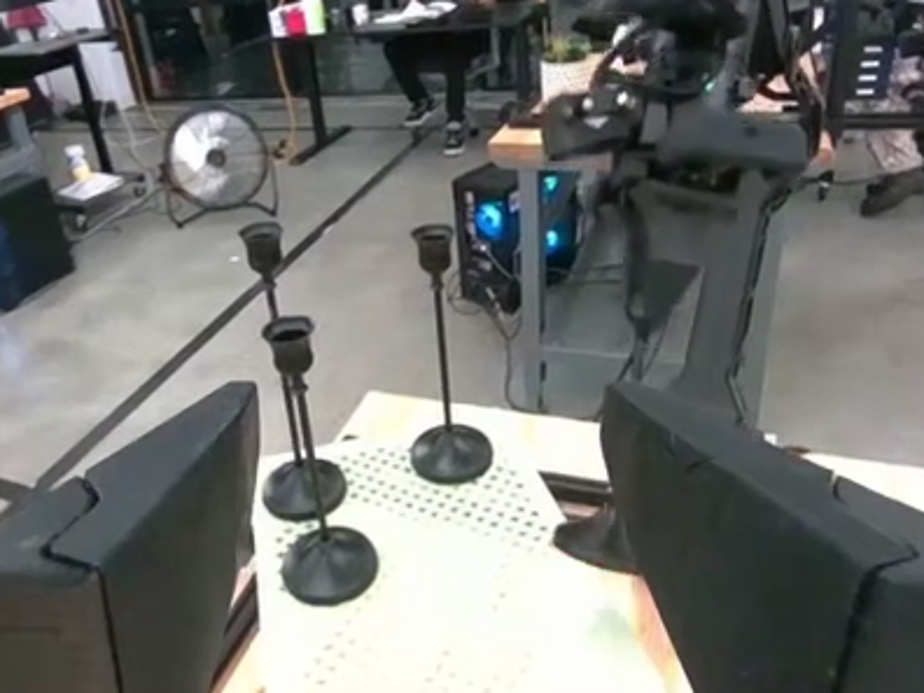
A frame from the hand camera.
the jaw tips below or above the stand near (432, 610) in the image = above
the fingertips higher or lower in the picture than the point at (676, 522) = higher
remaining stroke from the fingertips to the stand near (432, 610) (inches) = 12
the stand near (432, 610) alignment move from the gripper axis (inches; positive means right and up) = (1, -13)
